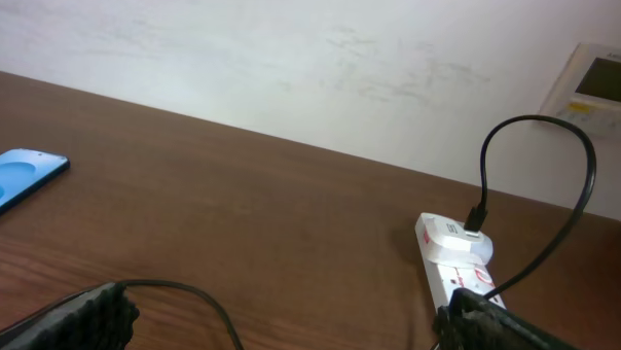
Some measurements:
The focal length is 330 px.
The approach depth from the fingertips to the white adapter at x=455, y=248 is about 22 cm.
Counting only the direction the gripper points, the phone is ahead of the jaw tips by 25 cm.
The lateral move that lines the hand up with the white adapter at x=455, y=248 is 17 cm right.
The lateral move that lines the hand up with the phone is 31 cm left.
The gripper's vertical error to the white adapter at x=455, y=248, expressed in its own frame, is 14 cm down.
